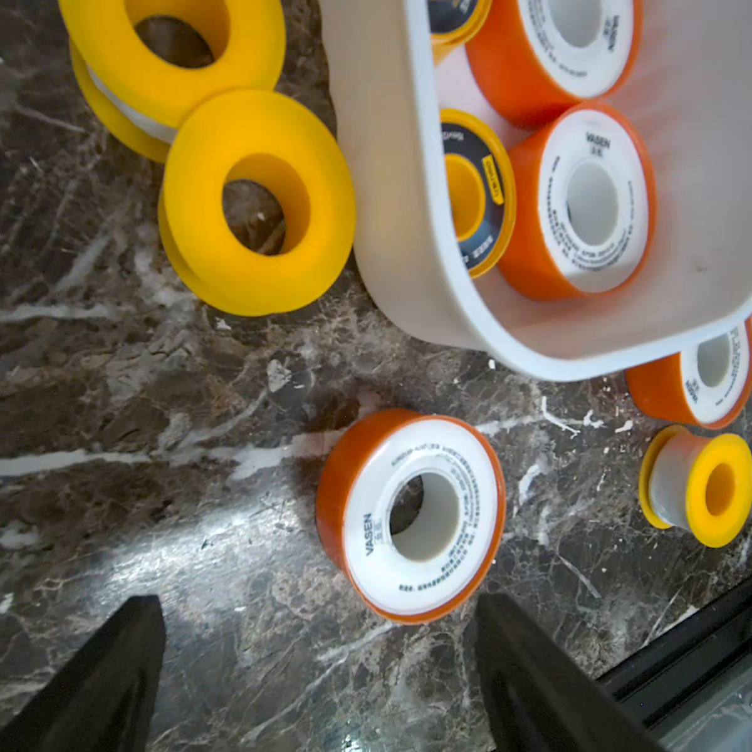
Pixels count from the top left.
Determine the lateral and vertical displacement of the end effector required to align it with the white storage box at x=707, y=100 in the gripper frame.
Right by 155 mm; up by 104 mm
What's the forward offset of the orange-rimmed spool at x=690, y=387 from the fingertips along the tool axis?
About 124 mm
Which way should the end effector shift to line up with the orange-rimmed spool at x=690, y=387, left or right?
Right
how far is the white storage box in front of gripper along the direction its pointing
About 133 mm
